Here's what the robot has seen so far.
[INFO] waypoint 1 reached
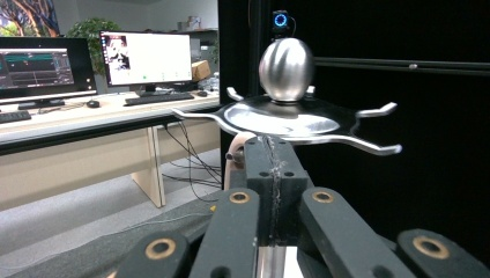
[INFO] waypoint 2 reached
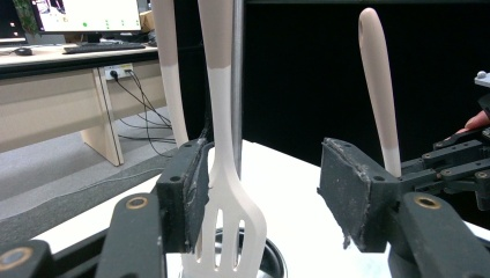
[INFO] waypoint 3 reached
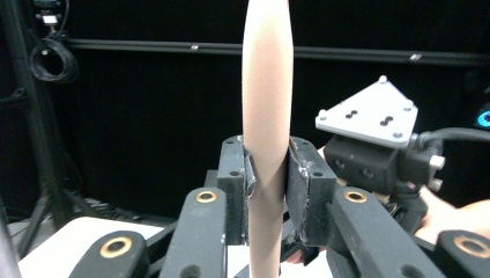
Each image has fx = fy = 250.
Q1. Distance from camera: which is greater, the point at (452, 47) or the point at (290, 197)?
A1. The point at (452, 47)

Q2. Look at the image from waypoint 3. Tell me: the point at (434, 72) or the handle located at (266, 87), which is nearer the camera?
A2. The handle located at (266, 87)

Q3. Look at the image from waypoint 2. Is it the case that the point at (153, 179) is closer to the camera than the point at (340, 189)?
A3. No

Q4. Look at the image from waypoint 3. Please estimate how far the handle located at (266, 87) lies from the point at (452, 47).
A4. 116cm

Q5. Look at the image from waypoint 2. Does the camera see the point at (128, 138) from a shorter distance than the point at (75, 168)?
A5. No

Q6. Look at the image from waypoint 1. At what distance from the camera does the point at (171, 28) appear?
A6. 551cm

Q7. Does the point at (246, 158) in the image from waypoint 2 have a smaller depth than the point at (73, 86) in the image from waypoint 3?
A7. Yes

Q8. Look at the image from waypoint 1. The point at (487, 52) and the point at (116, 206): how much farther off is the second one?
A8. 97cm

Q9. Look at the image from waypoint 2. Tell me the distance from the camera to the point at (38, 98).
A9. 122cm

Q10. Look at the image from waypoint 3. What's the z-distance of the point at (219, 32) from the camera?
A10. 100cm

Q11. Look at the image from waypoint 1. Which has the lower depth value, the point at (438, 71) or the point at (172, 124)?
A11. The point at (438, 71)

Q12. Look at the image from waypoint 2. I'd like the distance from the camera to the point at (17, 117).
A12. 118cm

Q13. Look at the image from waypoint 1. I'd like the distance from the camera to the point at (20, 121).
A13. 116cm

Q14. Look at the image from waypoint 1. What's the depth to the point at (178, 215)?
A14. 164cm

